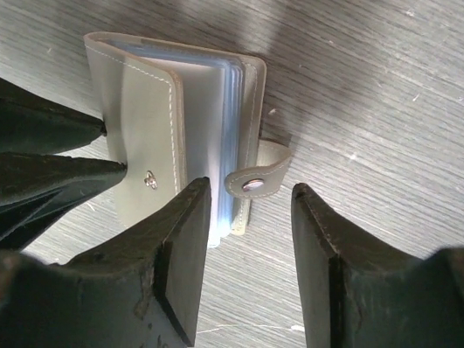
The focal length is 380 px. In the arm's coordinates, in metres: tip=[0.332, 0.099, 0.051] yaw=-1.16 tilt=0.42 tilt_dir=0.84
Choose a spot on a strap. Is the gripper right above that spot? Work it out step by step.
Strap: at (252, 182)
Going straight down, the gripper lands at: (253, 176)
Offset right in the image ~ 0.000 m
Offset up in the image ~ -0.002 m
Image right, in the arm's axes = (cos(yaw), sin(yaw)) = (cos(-1.16), sin(-1.16)) = (0.399, -0.917)
Image up, in the arm's axes = (-sin(yaw), cos(yaw)) = (0.917, 0.399)
Move = offset right * image right + offset up * image up = 0.000 * (0.399, -0.917) + (-0.002) * (0.917, 0.399) = (-0.002, -0.001) m
Target = tip + move = (0.332, 0.099) + (-0.002, -0.001) = (0.330, 0.098) m
Length of the move = sqrt((-0.002)**2 + (-0.001)**2) = 0.002 m
Lined up (within 0.02 m)? 0.002 < 0.02, so yes
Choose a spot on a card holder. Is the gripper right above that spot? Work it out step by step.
Card holder: at (180, 92)
Going straight down, the gripper lands at: (253, 176)
Offset right in the image ~ -0.023 m
Offset up in the image ~ 0.040 m
Image right, in the arm's axes = (cos(yaw), sin(yaw)) = (cos(-1.16), sin(-1.16)) = (0.399, -0.917)
Image up, in the arm's axes = (-sin(yaw), cos(yaw)) = (0.917, 0.399)
Move = offset right * image right + offset up * image up = -0.023 * (0.399, -0.917) + 0.040 * (0.917, 0.399) = (0.028, 0.037) m
Target = tip + move = (0.332, 0.099) + (0.028, 0.037) = (0.360, 0.136) m
Length of the move = sqrt(0.028**2 + 0.037**2) = 0.046 m
Lined up (within 0.02 m)? 0.046 >= 0.02, so no
